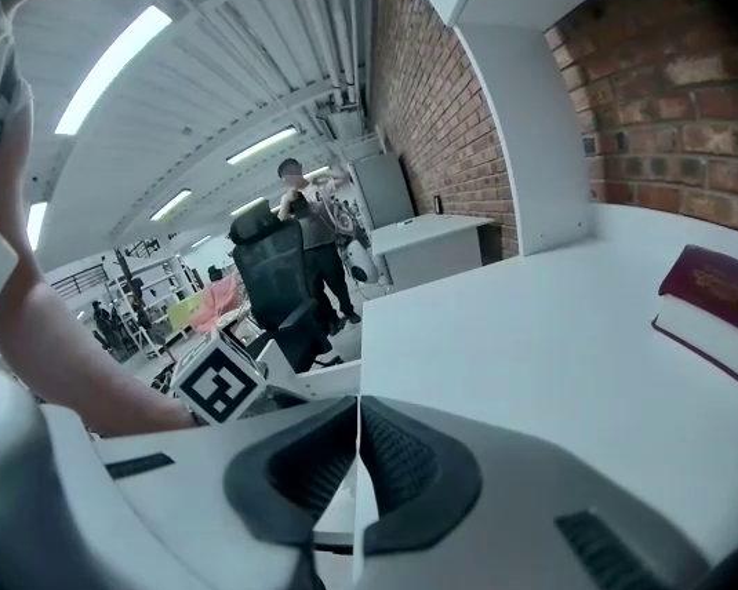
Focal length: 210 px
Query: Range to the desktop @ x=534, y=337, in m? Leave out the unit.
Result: 0.205
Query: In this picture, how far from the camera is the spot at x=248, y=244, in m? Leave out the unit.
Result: 1.074
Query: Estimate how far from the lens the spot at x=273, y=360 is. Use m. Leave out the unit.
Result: 0.438
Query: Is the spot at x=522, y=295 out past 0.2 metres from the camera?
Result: Yes.
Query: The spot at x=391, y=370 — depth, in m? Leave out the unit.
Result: 0.240
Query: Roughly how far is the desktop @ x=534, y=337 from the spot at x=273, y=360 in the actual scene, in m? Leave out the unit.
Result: 0.481
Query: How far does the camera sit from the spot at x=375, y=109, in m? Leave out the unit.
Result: 2.229
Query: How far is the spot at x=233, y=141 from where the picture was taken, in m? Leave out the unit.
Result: 2.363
